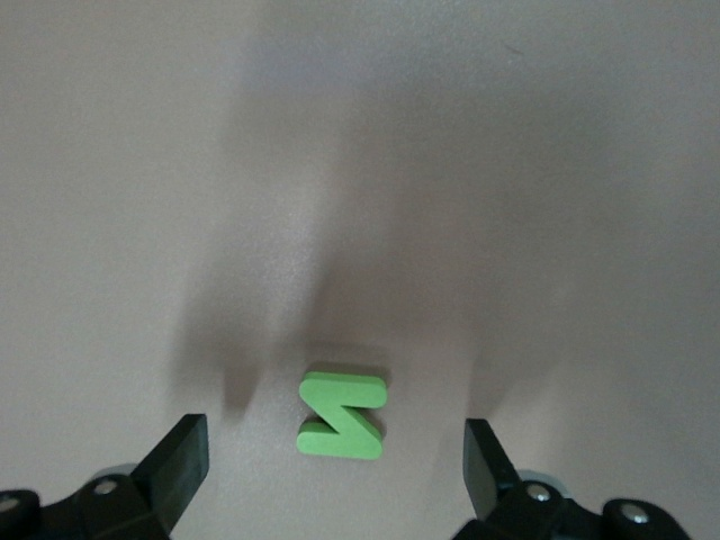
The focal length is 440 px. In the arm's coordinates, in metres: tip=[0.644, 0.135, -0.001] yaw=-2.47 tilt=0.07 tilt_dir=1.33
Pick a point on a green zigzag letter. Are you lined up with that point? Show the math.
Green zigzag letter: pixel (343, 415)
Where the gripper would land: (336, 439)
Gap right in the picture ≈ 0.003 m
Gap up in the picture ≈ 0.010 m
Picture right, in the arm's axes = (cos(yaw), sin(yaw)) = (cos(-2.47), sin(-2.47)) = (-0.783, -0.622)
Picture up, in the arm's axes = (-sin(yaw), cos(yaw)) = (0.622, -0.783)
Move = gap right * picture right + gap up * picture up = 0.003 * (-0.783, -0.622) + 0.010 * (0.622, -0.783) = (0.004, -0.010) m
Target = tip + move = (0.644, 0.135) + (0.004, -0.010) = (0.648, 0.125) m
Distance to move = sqrt(0.004^2 + (-0.010)^2) = 0.011 m
Lined up (within 0.02 m)? 0.011 < 0.02, so yes
